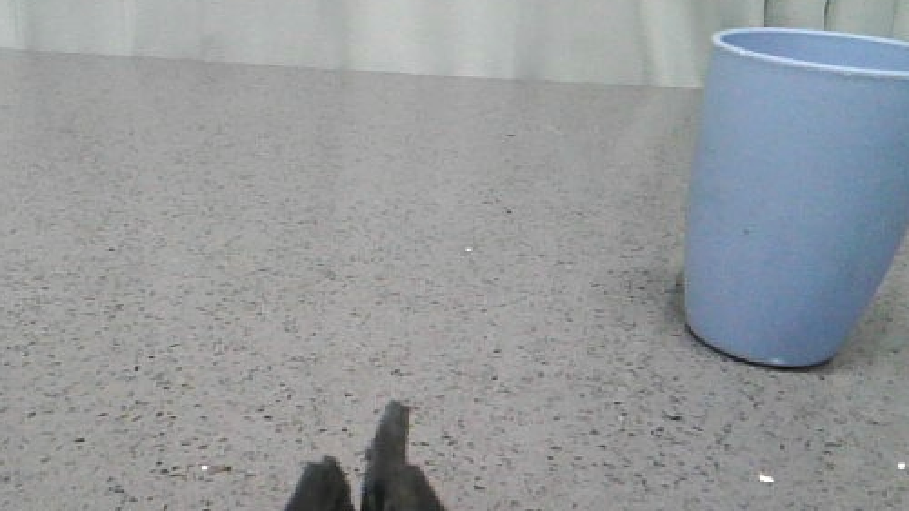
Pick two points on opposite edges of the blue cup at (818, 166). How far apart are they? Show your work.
True size ≈ 12.0 cm
Edge pixels: (789, 365), (839, 33)
Size in pixels = √((839 - 789)² + (365 - 33)²) = 336 px
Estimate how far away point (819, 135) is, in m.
0.271
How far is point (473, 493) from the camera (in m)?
0.246
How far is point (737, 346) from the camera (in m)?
0.323
